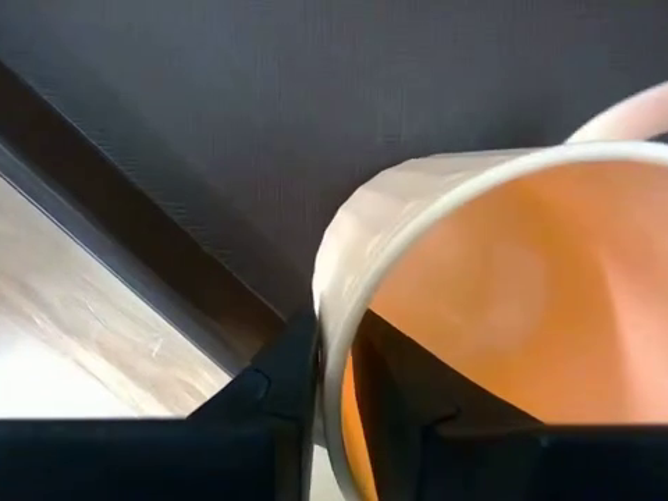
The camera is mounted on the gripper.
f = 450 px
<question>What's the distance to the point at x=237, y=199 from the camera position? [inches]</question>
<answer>about 6.1 in</answer>
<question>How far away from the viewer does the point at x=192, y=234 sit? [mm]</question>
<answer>about 157 mm</answer>
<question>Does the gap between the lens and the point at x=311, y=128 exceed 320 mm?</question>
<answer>no</answer>
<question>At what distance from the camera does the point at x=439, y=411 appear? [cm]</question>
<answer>about 6.2 cm</answer>
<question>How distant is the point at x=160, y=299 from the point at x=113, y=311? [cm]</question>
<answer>about 3.5 cm</answer>
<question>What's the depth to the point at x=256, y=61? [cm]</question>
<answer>about 14.8 cm</answer>
